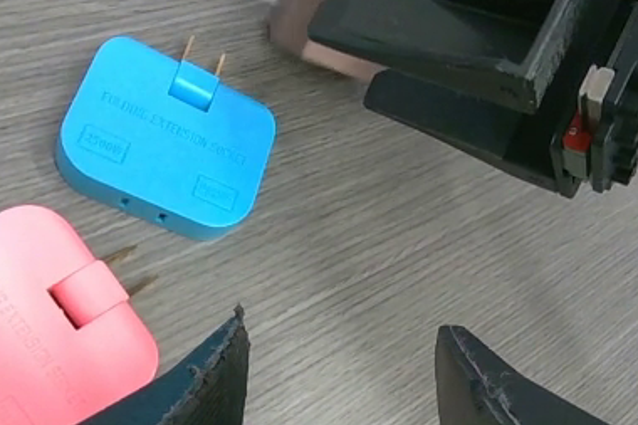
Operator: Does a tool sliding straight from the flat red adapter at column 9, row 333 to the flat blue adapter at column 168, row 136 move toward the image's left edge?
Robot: no
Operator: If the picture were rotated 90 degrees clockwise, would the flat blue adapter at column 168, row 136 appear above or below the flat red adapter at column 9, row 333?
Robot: below
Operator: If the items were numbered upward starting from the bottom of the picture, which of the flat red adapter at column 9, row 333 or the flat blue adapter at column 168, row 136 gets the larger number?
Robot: the flat blue adapter
